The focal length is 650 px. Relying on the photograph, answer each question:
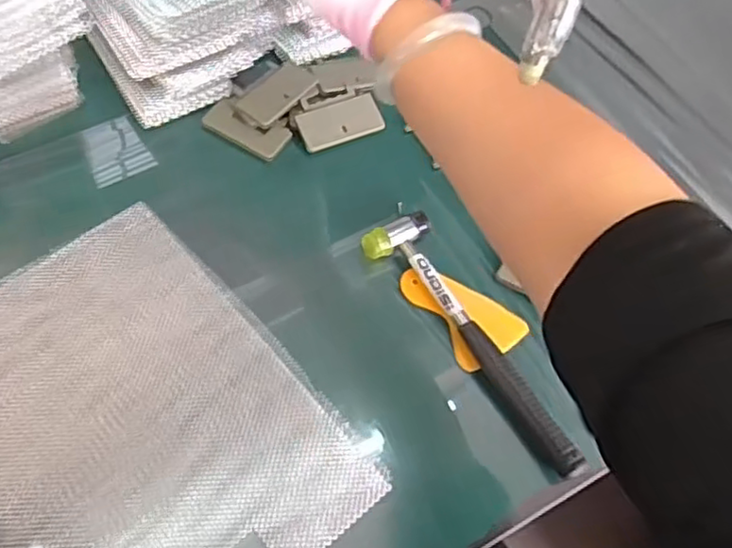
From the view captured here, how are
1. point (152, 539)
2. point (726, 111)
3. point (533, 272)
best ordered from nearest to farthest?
point (533, 272) → point (152, 539) → point (726, 111)

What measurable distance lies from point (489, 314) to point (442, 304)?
0.125 feet

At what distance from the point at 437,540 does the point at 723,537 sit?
0.462 meters

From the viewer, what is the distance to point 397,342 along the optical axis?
733 millimetres

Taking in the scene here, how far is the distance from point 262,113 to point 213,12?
10.7 centimetres

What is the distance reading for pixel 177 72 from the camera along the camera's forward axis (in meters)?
0.604

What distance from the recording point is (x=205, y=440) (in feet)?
1.594

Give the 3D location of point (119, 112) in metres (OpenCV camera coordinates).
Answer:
(-0.274, -0.180, 0.675)

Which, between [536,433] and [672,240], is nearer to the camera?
[672,240]

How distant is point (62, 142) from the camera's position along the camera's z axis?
26.00 inches

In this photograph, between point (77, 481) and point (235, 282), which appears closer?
point (77, 481)

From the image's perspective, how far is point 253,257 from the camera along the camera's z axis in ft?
2.581

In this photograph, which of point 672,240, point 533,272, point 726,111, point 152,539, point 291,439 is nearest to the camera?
point 672,240

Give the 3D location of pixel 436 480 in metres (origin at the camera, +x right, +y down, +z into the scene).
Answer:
(0.064, 0.211, 0.699)

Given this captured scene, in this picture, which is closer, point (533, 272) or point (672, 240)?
point (672, 240)

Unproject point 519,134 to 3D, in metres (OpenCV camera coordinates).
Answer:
(0.080, -0.077, 0.383)

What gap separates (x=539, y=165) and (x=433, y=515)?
43.6 cm

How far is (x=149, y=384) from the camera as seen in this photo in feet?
1.636

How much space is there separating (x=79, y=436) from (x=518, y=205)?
35.4 cm

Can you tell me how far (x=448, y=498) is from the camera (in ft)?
2.270

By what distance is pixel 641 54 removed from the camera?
63.3cm

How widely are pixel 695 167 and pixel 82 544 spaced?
59.7 centimetres

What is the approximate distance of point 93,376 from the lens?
19.38 inches
